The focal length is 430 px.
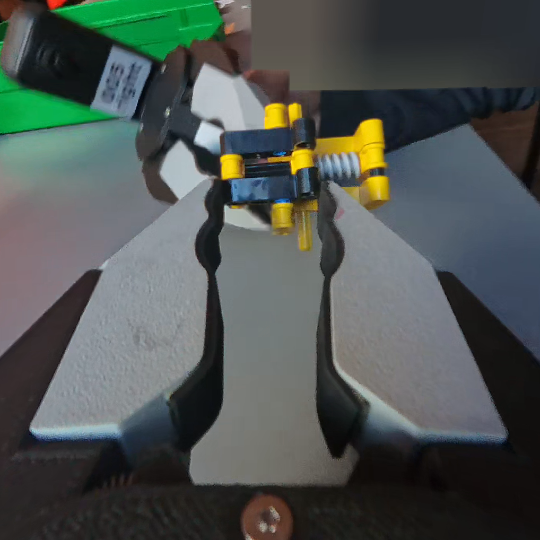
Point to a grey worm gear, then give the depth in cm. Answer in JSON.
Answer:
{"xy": [338, 168], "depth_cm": 14.2}

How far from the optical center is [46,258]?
31.6 cm

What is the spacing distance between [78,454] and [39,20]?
22.8 cm

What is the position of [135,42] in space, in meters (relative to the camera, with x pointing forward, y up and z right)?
(0.420, 0.240, -0.141)

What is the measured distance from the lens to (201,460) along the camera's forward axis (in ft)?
0.635

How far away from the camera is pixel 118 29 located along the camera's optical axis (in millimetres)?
410

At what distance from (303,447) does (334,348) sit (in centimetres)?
12.7

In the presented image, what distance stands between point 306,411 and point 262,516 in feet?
0.491

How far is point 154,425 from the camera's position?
6.9 cm

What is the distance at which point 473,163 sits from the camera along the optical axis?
0.314m

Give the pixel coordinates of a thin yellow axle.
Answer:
[304,225]

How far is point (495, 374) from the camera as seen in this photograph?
0.242 feet

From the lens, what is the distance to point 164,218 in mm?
110

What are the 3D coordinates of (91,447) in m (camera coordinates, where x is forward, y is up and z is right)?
(0.065, -0.025, -0.026)

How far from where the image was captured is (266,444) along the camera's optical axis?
19.4 centimetres
